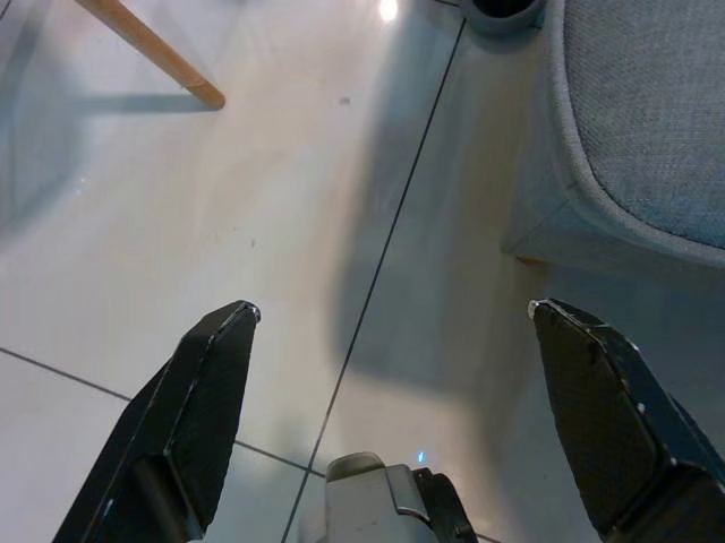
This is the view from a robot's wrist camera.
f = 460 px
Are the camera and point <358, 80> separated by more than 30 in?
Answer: no
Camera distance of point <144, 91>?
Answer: I'd say 23.6 in.
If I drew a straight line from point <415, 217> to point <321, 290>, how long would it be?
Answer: roughly 5.5 in
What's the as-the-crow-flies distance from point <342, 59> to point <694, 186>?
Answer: About 19.3 in apart.
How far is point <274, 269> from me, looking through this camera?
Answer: That's 21.3 in.
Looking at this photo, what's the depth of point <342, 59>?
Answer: Approximately 23.5 in.
